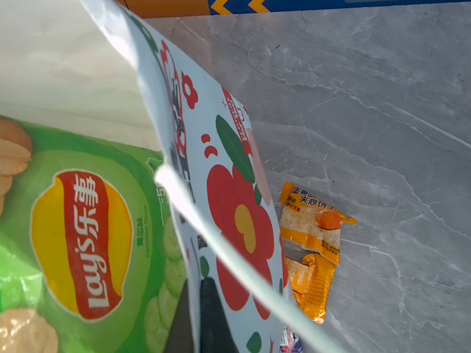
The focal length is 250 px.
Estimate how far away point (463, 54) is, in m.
0.399
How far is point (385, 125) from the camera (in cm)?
38.3
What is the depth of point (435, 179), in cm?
34.1
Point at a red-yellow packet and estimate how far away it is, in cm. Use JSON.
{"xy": [310, 221], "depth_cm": 33.2}
